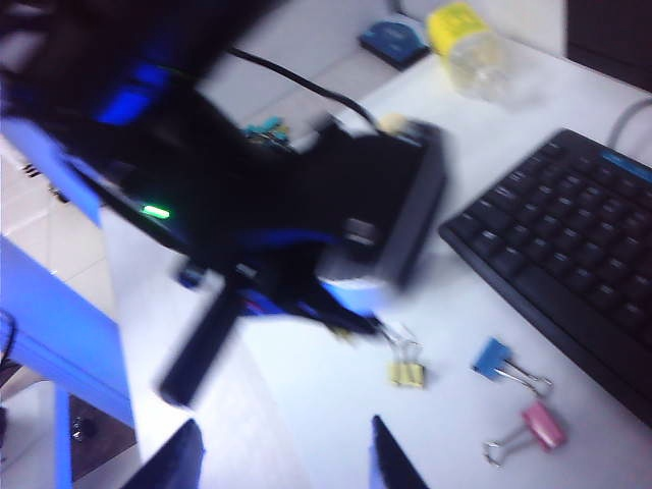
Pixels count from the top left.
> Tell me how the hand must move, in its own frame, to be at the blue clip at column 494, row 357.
Right 12.0cm / down 15.8cm / forward 17.7cm.
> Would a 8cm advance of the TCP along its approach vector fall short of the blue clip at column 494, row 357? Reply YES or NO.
YES.
